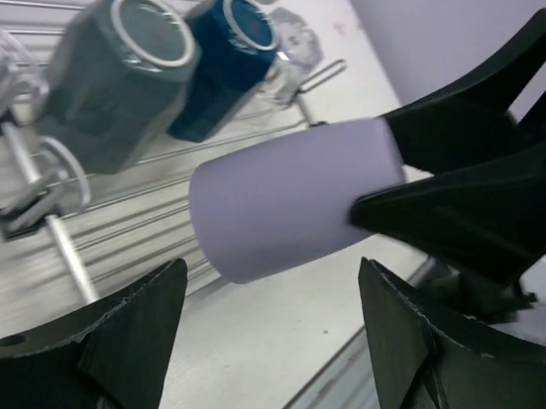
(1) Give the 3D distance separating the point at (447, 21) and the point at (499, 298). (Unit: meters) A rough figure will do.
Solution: Around 0.54 m, point to point.
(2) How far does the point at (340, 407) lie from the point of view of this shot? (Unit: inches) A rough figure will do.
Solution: Estimated at 16 in.
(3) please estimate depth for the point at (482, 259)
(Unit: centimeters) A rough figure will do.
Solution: I'd estimate 17 cm.
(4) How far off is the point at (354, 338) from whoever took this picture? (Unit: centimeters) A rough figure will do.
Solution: 47 cm, roughly.
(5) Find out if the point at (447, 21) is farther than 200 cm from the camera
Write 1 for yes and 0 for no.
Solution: 0
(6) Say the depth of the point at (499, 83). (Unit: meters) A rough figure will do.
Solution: The depth is 0.20 m.
